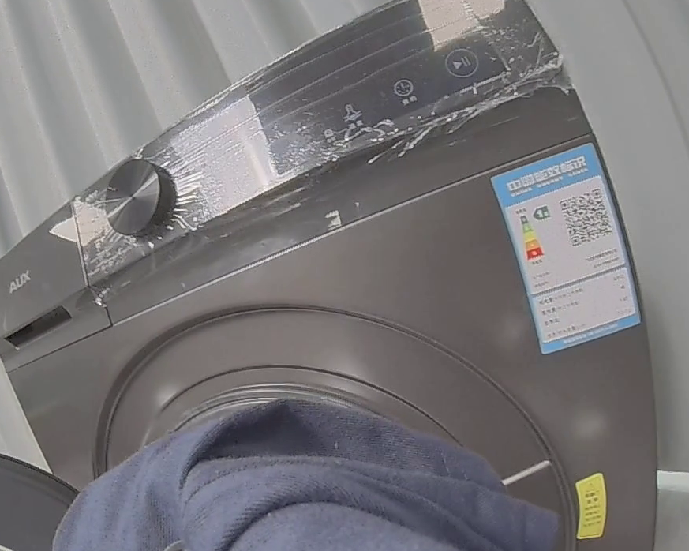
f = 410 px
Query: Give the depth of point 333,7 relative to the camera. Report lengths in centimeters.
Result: 76.7 cm.
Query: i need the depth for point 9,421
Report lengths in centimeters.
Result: 100.8 cm.
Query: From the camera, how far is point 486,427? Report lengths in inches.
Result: 10.7 in.
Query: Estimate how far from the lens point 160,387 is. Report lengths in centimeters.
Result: 32.4 cm.
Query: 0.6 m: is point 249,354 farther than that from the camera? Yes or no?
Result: No.
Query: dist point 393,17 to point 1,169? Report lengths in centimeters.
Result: 121.3 cm.
